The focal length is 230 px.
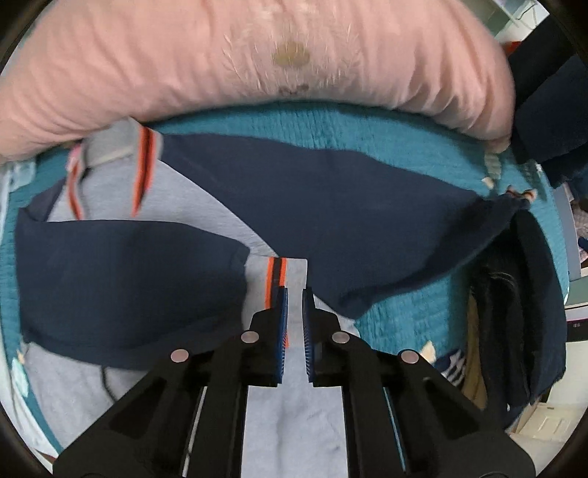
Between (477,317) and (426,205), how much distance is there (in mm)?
183

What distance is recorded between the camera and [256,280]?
202mm

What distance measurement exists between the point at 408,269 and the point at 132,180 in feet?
1.092

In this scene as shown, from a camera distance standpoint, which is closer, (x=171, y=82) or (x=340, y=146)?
(x=171, y=82)

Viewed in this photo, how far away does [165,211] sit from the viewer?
201mm

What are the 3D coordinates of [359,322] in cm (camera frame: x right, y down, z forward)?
(6.6, 8.9, 22.1)

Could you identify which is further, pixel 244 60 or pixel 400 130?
pixel 400 130

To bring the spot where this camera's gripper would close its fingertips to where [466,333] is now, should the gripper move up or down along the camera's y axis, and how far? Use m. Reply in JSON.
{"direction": "down", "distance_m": 0.104}

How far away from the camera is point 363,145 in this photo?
26.8 centimetres

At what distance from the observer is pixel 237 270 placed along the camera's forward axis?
202 mm

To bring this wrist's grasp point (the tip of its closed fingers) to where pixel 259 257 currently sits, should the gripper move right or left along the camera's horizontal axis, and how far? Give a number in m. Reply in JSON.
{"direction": "left", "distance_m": 0.036}

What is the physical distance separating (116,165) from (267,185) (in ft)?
0.644

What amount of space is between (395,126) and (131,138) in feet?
1.185

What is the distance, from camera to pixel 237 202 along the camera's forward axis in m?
0.221

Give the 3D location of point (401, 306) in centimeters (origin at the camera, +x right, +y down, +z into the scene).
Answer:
(12.1, 7.8, 23.3)

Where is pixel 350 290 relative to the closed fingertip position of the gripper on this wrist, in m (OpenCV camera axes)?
(0.054, 0.018, 0.091)

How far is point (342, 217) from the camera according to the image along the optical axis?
0.795 ft

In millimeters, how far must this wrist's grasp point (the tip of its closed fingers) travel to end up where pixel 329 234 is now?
117

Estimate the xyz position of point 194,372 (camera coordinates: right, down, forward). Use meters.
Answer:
(-0.035, 0.046, 0.061)

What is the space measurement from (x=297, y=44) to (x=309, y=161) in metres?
0.134

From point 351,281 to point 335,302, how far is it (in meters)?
0.028

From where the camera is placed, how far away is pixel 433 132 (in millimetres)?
309

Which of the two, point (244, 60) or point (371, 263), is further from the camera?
point (371, 263)

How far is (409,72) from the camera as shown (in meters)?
0.178

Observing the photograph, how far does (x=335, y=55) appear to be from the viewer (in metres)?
0.164
